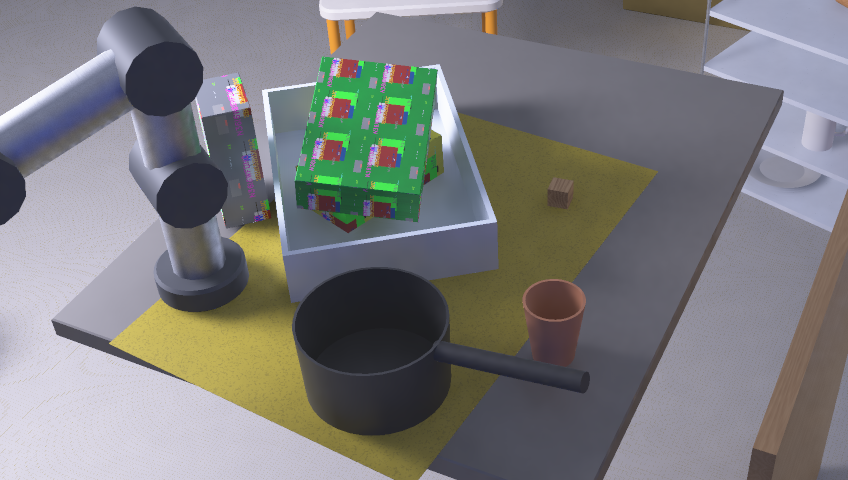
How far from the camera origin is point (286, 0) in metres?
3.747

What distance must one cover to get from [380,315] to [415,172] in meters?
0.188

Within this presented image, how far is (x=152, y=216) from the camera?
9.483 ft

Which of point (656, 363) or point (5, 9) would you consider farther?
point (5, 9)

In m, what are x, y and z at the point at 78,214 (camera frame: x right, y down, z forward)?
(-0.881, -0.065, 2.917)

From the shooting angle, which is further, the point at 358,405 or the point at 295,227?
the point at 295,227

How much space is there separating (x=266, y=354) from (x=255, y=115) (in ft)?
6.464

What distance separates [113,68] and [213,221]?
242 mm

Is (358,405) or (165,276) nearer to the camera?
(358,405)

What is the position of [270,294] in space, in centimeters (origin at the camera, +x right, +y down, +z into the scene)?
(-19.0, 6.7, 141.6)

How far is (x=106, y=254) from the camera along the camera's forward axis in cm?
278.4

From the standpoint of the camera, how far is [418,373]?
1.190 meters

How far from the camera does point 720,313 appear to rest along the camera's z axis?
8.175 ft

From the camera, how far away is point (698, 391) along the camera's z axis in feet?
7.617

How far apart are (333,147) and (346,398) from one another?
0.362m

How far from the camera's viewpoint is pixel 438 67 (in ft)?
5.456

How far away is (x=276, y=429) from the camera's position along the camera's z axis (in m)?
2.315
